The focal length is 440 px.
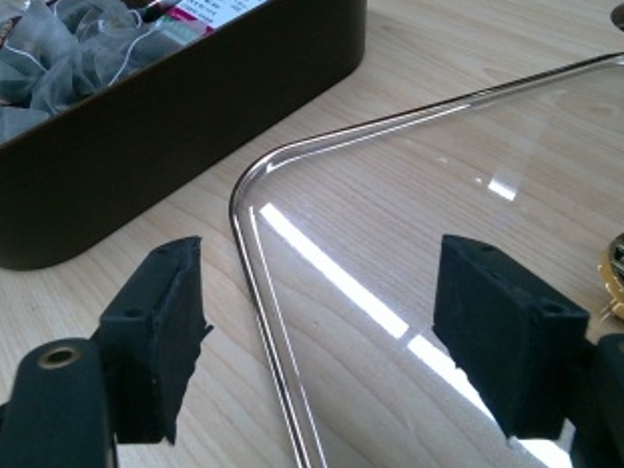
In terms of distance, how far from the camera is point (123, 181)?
185 mm

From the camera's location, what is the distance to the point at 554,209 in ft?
0.626

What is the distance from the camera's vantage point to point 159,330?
62 millimetres

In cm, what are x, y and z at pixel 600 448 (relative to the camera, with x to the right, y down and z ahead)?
(4.1, 3.0, 6.4)

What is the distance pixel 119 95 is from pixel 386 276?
0.125 meters

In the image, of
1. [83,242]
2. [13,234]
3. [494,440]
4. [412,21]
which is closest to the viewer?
[494,440]

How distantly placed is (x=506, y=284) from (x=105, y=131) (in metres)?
0.152

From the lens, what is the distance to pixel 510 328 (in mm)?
76

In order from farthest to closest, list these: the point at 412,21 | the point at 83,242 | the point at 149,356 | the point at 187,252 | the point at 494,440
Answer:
the point at 412,21, the point at 83,242, the point at 494,440, the point at 187,252, the point at 149,356

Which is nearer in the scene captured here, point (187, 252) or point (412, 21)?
point (187, 252)

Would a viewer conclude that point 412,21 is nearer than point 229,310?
No

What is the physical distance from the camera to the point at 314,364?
15.6 cm

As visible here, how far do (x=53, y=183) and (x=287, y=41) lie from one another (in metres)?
0.123

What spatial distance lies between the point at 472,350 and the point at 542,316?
2.1 centimetres

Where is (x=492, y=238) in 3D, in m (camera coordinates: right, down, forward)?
(0.074, 0.002, 0.184)

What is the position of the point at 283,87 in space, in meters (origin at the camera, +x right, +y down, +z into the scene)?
(-0.015, -0.075, 0.223)

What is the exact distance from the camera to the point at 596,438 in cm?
6.5

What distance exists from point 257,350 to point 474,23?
24.6cm

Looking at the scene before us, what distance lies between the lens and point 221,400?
0.494 ft

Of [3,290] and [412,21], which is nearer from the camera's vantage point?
[3,290]

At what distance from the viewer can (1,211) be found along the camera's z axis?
6.21 inches

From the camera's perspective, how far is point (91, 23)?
0.206 m
